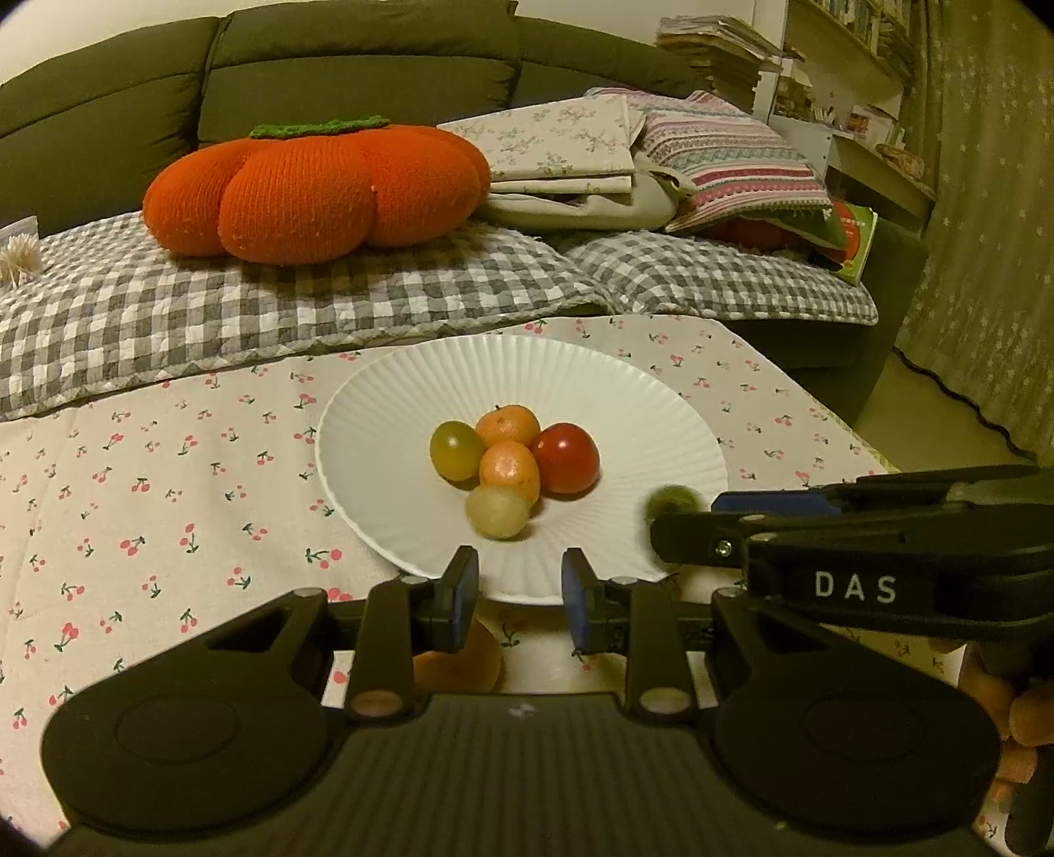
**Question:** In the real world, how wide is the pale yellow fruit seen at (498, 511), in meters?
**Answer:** 0.030 meters

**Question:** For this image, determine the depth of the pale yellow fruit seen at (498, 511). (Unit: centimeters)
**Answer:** 21.6 centimeters

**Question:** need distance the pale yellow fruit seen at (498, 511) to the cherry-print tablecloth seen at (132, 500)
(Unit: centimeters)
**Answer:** 21.7 centimeters

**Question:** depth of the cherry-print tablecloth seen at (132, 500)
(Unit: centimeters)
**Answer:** 21.9 centimeters

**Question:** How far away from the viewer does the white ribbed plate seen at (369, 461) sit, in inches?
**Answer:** 9.2 inches

